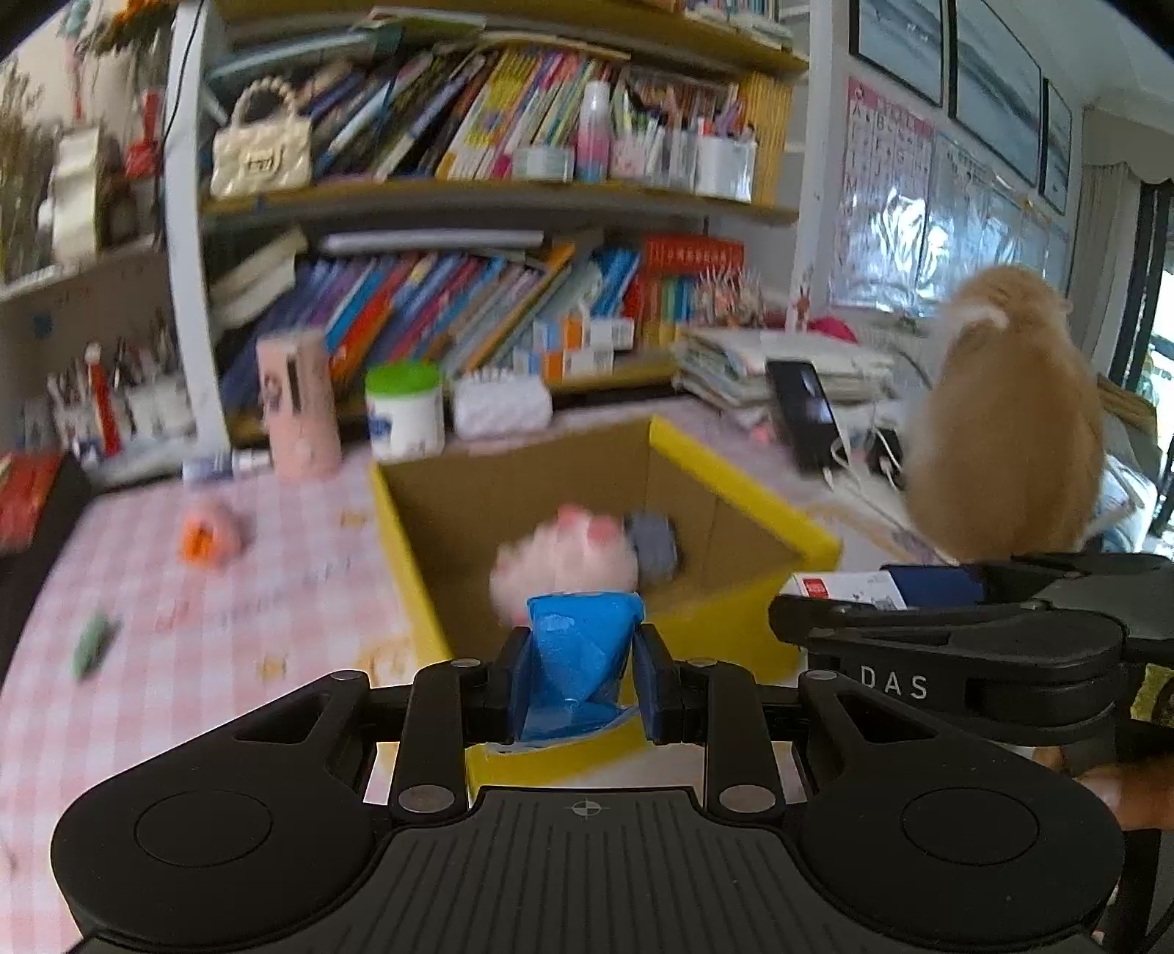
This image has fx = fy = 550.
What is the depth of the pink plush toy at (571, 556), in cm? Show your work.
Real span ≈ 9.9 cm
Endpoints: (490, 582), (626, 539)
Span in pixels = sqrt((626 - 490)^2 + (582 - 539)^2) = 143 px
Depth = focal length * real span / span in pixels = 550 * 9.9 / 143 = 38.1 cm
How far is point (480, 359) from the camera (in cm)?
77.4
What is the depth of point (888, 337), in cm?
123.0
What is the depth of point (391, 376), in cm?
59.3
